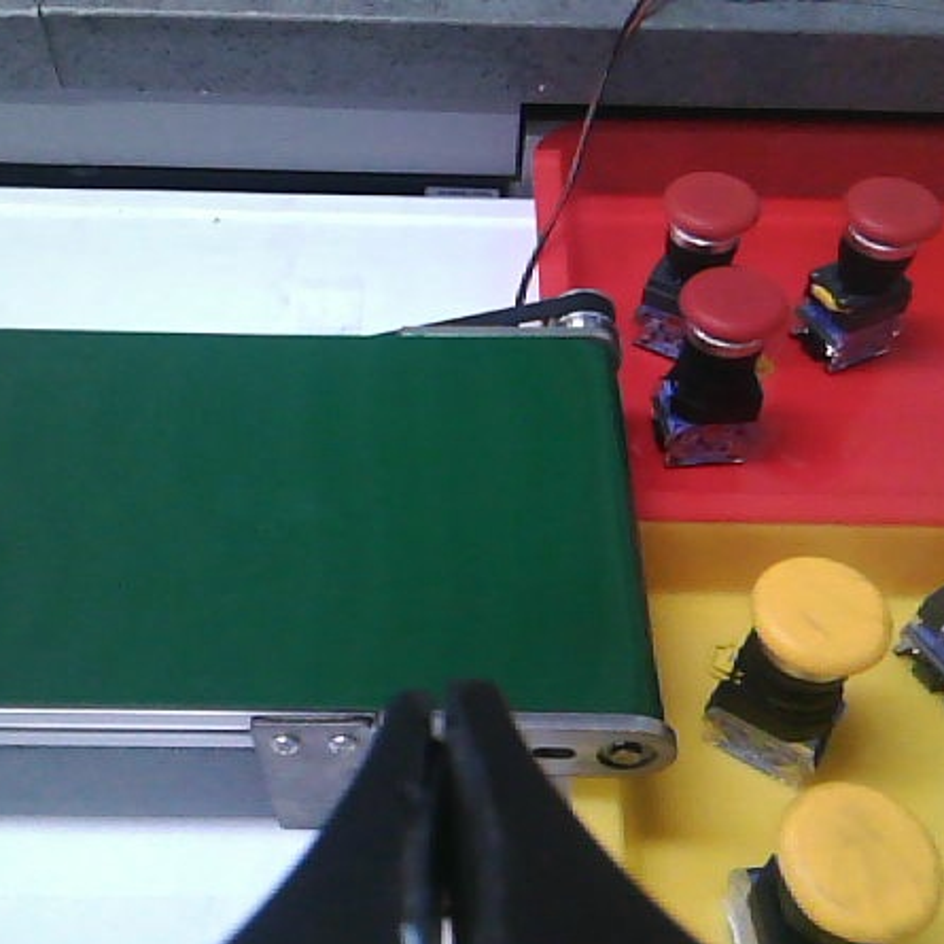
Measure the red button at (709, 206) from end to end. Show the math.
Real size ≈ 3.5 cm
Edge pixels: (667, 206), (758, 206)
Size in the image = 758 - 667 = 91 px
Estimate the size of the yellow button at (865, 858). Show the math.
Real size ≈ 3.6 cm
Edge pixels: (792, 895), (923, 830)
Size in the image = √((923 - 792)² + (895 - 830)²) = 146 px
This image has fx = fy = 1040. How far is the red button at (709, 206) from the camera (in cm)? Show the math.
Distance from the camera = focal length × real size / size in the image = 1040 × 3.5 / 91 = 40.0 cm
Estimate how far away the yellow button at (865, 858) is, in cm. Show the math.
Distance from the camera = focal length × real size / size in the image = 1040 × 3.6 / 146 = 25.6 cm
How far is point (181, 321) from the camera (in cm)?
48.4
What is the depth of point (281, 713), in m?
0.28
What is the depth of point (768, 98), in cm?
49.1
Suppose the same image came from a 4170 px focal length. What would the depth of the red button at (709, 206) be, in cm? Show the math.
Distance from the camera = focal length × real size / size in the image = 4170 × 3.5 / 91 = 160.4 cm
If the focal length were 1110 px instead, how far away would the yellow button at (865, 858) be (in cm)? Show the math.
Distance from the camera = focal length × real size / size in the image = 1110 × 3.6 / 146 = 27.4 cm
